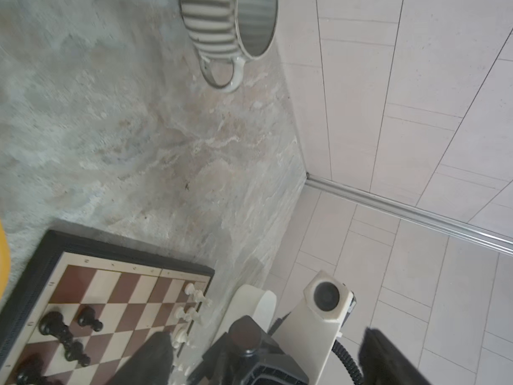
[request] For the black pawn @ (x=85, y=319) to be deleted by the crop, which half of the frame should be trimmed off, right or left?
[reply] Left.
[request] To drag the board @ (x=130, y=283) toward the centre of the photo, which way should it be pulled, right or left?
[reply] Right.
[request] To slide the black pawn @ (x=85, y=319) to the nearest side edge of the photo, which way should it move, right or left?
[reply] Left.
